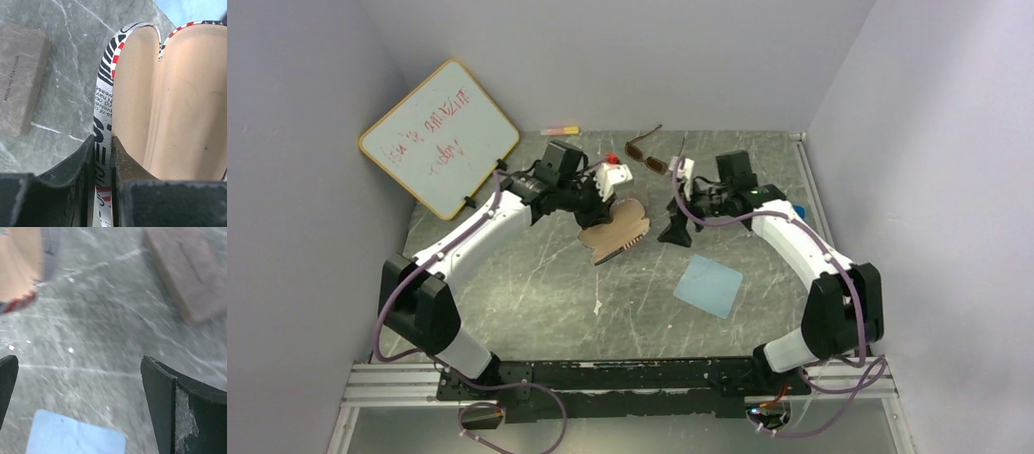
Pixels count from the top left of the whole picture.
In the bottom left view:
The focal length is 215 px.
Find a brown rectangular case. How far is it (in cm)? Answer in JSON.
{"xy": [190, 276], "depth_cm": 28.6}
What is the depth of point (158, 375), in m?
0.111
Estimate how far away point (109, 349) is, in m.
0.315
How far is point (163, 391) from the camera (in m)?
0.105
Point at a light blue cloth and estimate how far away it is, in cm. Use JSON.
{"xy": [74, 436], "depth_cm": 29.8}
